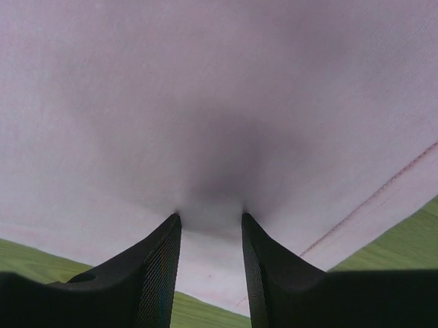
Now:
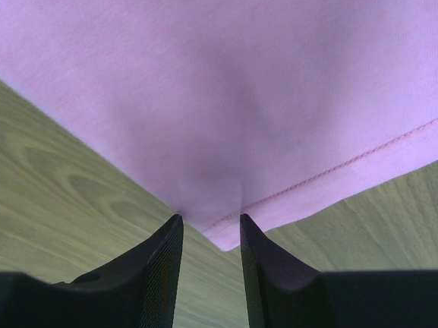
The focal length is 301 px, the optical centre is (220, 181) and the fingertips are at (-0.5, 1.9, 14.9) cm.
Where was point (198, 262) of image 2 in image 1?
[209, 321]
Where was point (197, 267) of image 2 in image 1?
[209, 324]
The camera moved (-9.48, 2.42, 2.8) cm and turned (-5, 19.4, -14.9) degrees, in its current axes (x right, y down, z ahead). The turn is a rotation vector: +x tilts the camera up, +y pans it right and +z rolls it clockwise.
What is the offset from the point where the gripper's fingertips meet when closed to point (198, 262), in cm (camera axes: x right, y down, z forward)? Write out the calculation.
In image 1: (209, 321)
Lens distortion: small
Without the rotation = (209, 321) rotated by (5, -19.4, 14.9) degrees = (69, 280)
Disparity in x = 69 − 198 = -129 px
Pixels from centre = 69 − 220 = -151 px
Depth = (focal length × move right − pixels from centre × move ahead) / disparity = (301 × (-9.48) − (-151) × 2.8) / (-129) = (-2853.48 − (-422.8)) / (-129) = -2430.68 / (-129) = 18.8 cm
Right of the camera = (x − centre x) × depth / focal length = (198 − 220) × 18.8 / 301 = -1.4 cm
Down from the camera = (y − centre y) × depth / focal length = (262 − 181) × 18.8 / 301 = 5.1 cm
From the fingertips = (right, down, depth) − fingertips = (-1.4, 5.1, 18.8) − (-0.5, 1.9, 14.9) = (-0.9, 3.2, 3.9) cm
Would closing now pinch that exact spot? no
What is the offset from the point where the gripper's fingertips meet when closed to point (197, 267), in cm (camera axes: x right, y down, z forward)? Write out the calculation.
In image 1: (209, 324)
Lens distortion: small
Without the rotation = (209, 324) rotated by (5, -19.4, 14.9) degrees = (68, 283)
Disparity in x = 68 − 197 = -129 px
Pixels from centre = 68 − 220 = -152 px
Depth = (focal length × move right − pixels from centre × move ahead) / disparity = (301 × (-9.48) − (-152) × 2.8) / (-129) = (-2853.48 − (-425.6)) / (-129) = -2427.88 / (-129) = 18.8 cm
Right of the camera = (x − centre x) × depth / focal length = (197 − 220) × 18.8 / 301 = -1.4 cm
Down from the camera = (y − centre y) × depth / focal length = (267 − 181) × 18.8 / 301 = 5.4 cm
From the fingertips = (right, down, depth) − fingertips = (-1.4, 5.4, 18.8) − (-0.5, 1.9, 14.9) = (-0.9, 3.5, 3.9) cm
Would closing now pinch that exact spot? no
